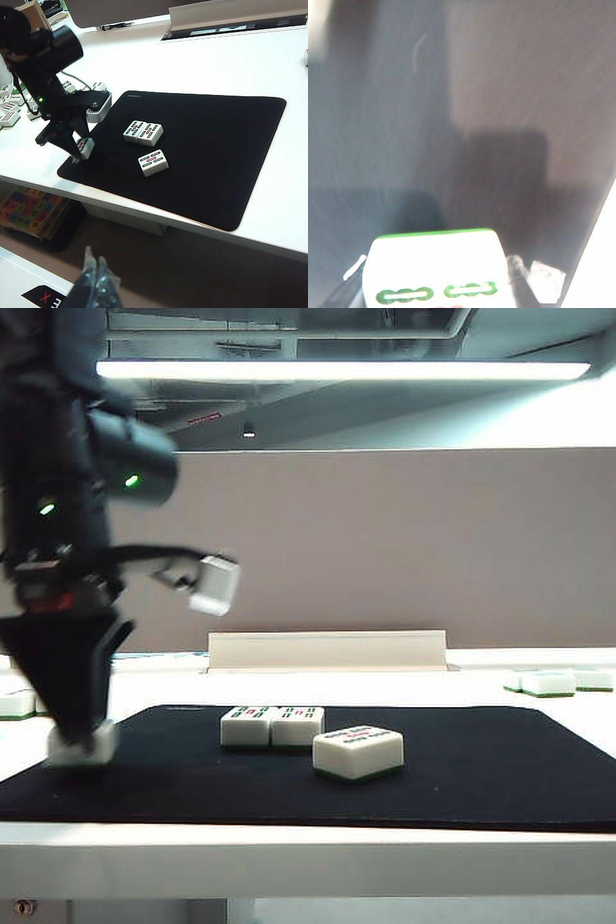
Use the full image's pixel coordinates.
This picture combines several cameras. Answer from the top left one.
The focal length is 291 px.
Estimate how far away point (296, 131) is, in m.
0.47
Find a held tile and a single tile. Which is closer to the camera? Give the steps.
Held tile: at (84, 147), depth ~ 57.3 cm
Single tile: at (152, 162), depth ~ 49.4 cm
Depths: 49.4 < 57.3
Answer: single tile
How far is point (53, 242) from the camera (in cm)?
132.5
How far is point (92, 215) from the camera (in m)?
1.46
